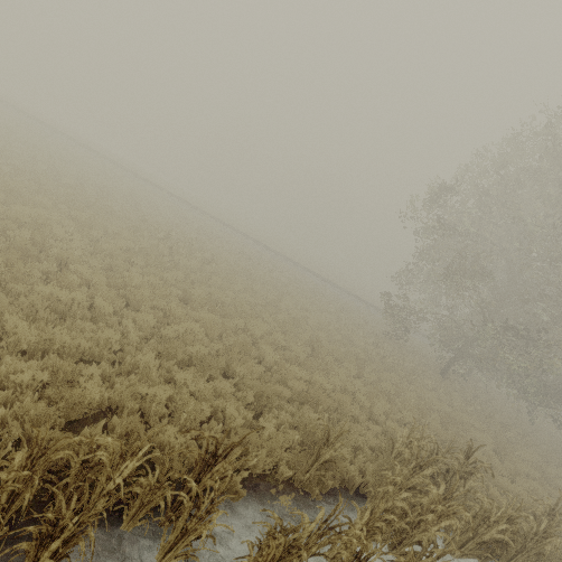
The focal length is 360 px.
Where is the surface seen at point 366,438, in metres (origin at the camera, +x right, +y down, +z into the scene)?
(2.28, 4.24, 9.73)

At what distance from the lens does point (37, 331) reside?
5.97 metres

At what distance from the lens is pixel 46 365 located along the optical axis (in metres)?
5.83

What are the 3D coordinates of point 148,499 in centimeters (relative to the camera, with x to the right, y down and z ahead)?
(-165, 272, 429)

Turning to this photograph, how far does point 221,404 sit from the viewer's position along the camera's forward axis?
7.58 metres

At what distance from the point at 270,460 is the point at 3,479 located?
14.7 feet

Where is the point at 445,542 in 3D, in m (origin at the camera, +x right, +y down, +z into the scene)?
(3.56, 5.72, 7.98)

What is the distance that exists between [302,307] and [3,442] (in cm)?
1771

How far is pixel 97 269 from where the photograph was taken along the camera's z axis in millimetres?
10226

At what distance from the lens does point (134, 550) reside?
4.34 meters

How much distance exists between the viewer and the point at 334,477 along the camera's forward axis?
7958 mm

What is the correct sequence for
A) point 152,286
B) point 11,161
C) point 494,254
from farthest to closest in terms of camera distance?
point 494,254, point 11,161, point 152,286

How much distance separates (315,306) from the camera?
23548 millimetres

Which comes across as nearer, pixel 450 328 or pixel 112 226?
pixel 112 226

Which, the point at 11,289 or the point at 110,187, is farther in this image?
the point at 110,187

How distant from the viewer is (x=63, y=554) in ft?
10.8

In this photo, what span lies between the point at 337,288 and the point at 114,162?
82.8 feet

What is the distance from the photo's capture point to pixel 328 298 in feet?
91.3

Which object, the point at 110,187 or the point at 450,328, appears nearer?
the point at 110,187

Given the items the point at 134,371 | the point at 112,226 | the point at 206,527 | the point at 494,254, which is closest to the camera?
the point at 206,527

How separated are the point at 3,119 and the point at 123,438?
104 feet
